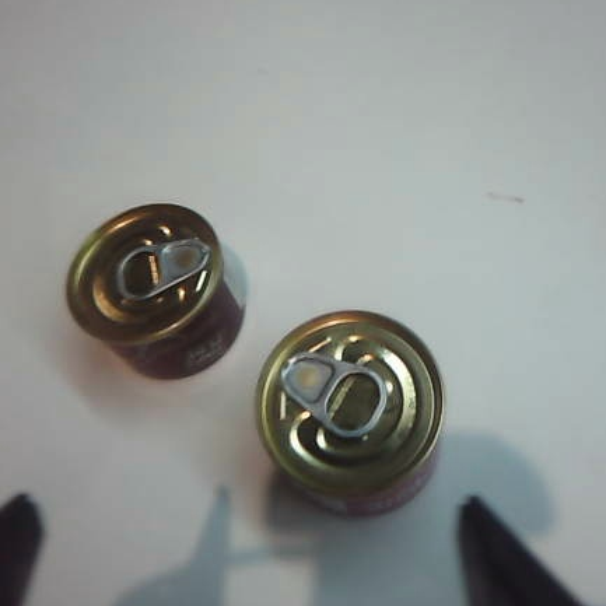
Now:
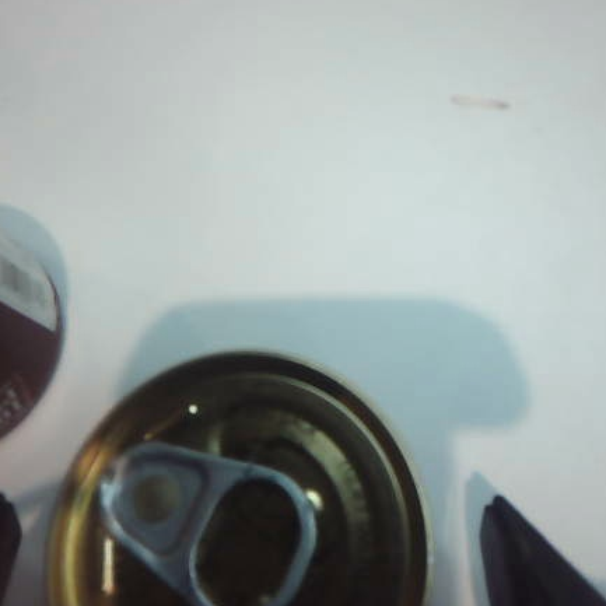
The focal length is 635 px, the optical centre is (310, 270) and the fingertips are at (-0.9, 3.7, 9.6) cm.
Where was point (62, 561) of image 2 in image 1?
[260, 402]
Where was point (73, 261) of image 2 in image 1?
[254, 273]
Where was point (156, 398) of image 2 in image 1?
[310, 332]
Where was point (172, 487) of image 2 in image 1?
[317, 373]
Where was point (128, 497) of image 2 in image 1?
[294, 375]
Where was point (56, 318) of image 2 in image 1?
[242, 304]
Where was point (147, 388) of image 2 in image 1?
[307, 325]
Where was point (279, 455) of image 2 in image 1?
[371, 363]
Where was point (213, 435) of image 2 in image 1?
[338, 352]
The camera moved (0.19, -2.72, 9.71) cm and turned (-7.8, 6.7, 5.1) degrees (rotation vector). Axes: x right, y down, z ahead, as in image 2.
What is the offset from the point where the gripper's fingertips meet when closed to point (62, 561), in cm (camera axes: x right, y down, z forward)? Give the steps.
Match in image 1: (260, 402)
Lens distortion: small
Without the rotation = (260, 402) rotated by (7.8, -6.7, -5.1) degrees = (194, 322)
Disparity in y = 322 − 561 = -239 px
Pixels from centre = 322 − 270 = 52 px
Depth = (focal length × move down − pixels from centre × move ahead) / disparity = (635 × (-2.72) − 52 × 9.71) / (-239) = (-1727.2 − 504.92) / (-239) = -2232.12 / (-239) = 9.3 cm
Right of the camera = (x − centre x) × depth / focal length = (62 − 310) × 9.3 / 635 = -3.6 cm
Down from the camera = (y − centre y) × depth / focal length = (561 − 270) × 9.3 / 635 = 4.3 cm
From the fingertips = (right, down, depth) − fingertips = (-3.6, 4.3, 9.3) − (-0.9, 3.7, 9.6) = (-2.7, 0.6, -0.3) cm
Is that point where the fingertips would close? maybe
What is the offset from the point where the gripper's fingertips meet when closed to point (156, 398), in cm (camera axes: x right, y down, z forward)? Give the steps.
Match in image 1: (310, 332)
Lens distortion: small
Without the rotation = (310, 332) rotated by (7.8, -6.7, -5.1) degrees = (237, 249)
Disparity in y = 249 − 398 = -149 px
Pixels from centre = 249 − 270 = -21 px
Depth = (focal length × move down − pixels from centre × move ahead) / disparity = (635 × (-2.72) − (-21) × 9.71) / (-149) = (-1727.2 − (-203.91)) / (-149) = -1523.29 / (-149) = 10.2 cm
Right of the camera = (x − centre x) × depth / focal length = (156 − 310) × 10.2 / 635 = -2.5 cm
Down from the camera = (y − centre y) × depth / focal length = (398 − 270) × 10.2 / 635 = 2.1 cm
From the fingertips = (right, down, depth) − fingertips = (-2.5, 2.1, 10.2) − (-0.9, 3.7, 9.6) = (-1.6, -1.6, 0.6) cm
Is that point where the fingertips would close? maybe
